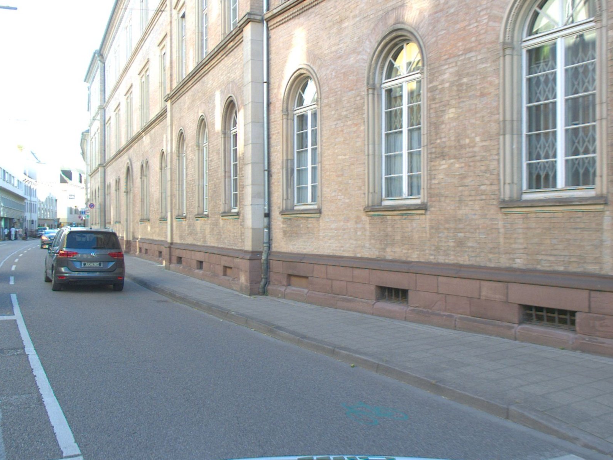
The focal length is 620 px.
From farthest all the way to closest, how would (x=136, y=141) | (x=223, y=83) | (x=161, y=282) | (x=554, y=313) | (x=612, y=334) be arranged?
(x=136, y=141), (x=161, y=282), (x=223, y=83), (x=554, y=313), (x=612, y=334)

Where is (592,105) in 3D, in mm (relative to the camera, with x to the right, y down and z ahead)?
(3478, -1437, 7463)

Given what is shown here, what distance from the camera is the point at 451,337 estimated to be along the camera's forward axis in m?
8.29

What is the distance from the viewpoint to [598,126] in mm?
7530

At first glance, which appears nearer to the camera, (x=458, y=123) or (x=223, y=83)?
(x=458, y=123)

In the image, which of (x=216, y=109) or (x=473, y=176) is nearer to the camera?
(x=473, y=176)

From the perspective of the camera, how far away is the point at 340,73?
458 inches

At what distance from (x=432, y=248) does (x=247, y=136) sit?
6.07m

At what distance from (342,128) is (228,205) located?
18.1 feet

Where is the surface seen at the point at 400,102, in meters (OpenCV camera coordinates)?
(1.68, -2.17, 10.98)

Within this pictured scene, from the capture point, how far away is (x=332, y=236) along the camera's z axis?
11.9 meters

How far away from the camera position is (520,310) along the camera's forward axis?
812 cm

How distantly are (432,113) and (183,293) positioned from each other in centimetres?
780

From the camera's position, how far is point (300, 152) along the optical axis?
13.5m

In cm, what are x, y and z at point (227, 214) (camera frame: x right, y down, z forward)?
(-200, -38, 1572)

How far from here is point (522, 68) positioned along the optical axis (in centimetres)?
837

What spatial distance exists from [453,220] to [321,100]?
13.5 feet

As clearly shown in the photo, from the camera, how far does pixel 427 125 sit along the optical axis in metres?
9.63

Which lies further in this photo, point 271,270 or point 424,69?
point 271,270

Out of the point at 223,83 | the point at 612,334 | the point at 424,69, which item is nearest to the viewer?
the point at 612,334

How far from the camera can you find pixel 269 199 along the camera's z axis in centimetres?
1385

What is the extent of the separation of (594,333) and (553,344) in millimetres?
490

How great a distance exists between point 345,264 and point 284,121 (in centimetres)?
366
